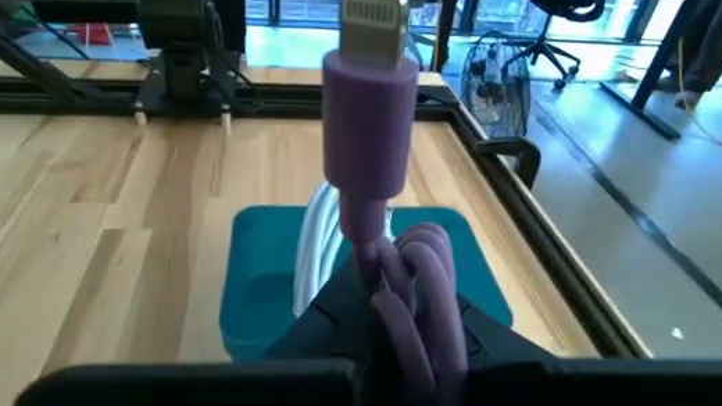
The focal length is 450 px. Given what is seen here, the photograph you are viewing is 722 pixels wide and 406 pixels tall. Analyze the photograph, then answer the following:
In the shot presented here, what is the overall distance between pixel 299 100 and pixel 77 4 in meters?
0.495

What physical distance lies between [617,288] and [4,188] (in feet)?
6.140

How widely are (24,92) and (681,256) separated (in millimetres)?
2258

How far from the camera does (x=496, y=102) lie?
7.799 ft

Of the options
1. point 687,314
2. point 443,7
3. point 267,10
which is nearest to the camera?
point 687,314

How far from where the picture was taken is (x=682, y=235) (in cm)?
203.7

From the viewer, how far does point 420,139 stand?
61.2 centimetres

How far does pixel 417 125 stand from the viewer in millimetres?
645

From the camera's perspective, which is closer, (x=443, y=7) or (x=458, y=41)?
(x=443, y=7)

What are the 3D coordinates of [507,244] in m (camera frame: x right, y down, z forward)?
(0.146, 0.041, 0.461)

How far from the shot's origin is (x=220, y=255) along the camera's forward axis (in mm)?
401

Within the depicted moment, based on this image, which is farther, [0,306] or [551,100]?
[551,100]

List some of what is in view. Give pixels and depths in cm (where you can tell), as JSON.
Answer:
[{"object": "purple cable", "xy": [363, 214]}, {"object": "teal bin", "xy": [250, 285], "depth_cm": 36.2}]

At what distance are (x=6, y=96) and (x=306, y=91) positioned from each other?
1.298ft

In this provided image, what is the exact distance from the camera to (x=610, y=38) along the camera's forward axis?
394.7 centimetres

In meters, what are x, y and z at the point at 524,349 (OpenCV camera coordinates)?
(0.022, 0.020, 0.062)

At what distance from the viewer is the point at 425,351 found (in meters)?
0.068

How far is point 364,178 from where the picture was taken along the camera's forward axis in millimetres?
79
